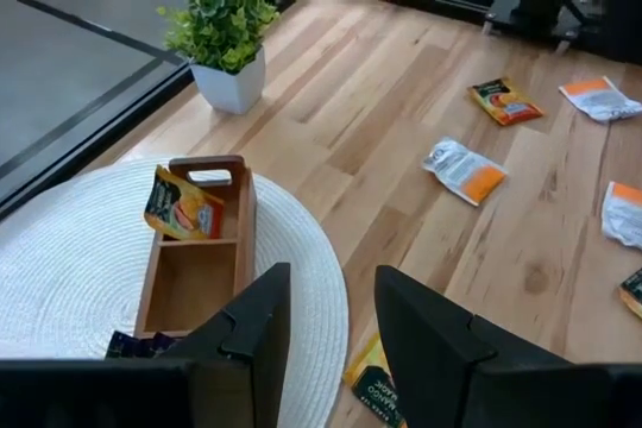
sideways offset the orange sachet at (184, 205) vs gripper
A) left: 12 centimetres B) right: 12 centimetres

A

How far forward of the tool tip is the orange sachet at (184, 205), along the tool axis?
A) 14 centimetres B) 24 centimetres

B

